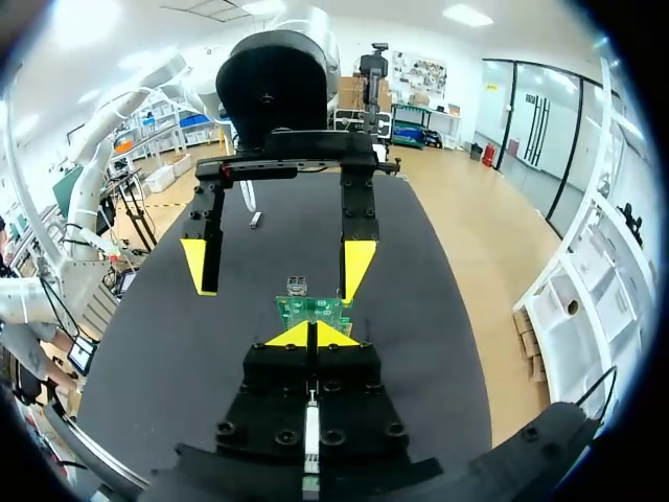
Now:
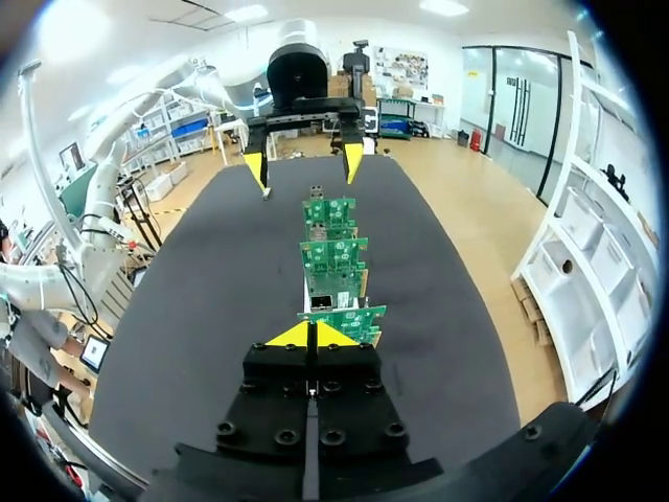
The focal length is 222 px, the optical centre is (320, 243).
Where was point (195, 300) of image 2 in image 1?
[165, 352]
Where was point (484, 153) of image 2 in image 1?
[496, 169]
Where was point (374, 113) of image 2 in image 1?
[388, 119]
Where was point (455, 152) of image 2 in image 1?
[467, 165]
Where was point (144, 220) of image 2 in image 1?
[139, 216]
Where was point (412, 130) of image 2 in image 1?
[425, 139]
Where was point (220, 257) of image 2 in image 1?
[192, 302]
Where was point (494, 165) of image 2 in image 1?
[506, 183]
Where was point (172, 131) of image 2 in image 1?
[181, 120]
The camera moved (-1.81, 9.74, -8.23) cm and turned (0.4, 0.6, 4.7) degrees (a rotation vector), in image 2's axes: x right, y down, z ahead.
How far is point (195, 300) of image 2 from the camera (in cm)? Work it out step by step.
Same point in image 1: (165, 352)
Lens distortion: too large to triangulate
Depth by eye: about 33.7 cm
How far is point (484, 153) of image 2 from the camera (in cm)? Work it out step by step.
Same point in image 1: (496, 169)
Lens distortion: too large to triangulate
Depth by eye: about 299.6 cm
